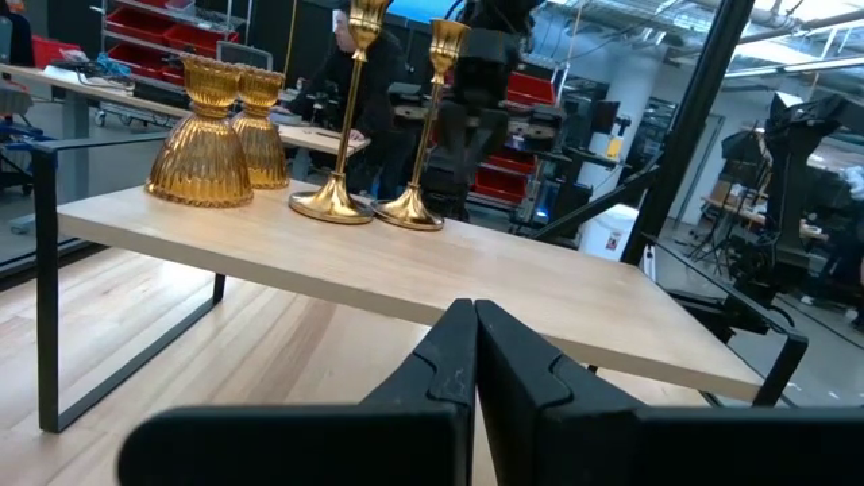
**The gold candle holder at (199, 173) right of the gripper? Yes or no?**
No.

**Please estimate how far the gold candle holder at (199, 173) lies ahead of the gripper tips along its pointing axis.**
0.190 m.

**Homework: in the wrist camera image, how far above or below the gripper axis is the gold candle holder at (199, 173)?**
0.003 m up.

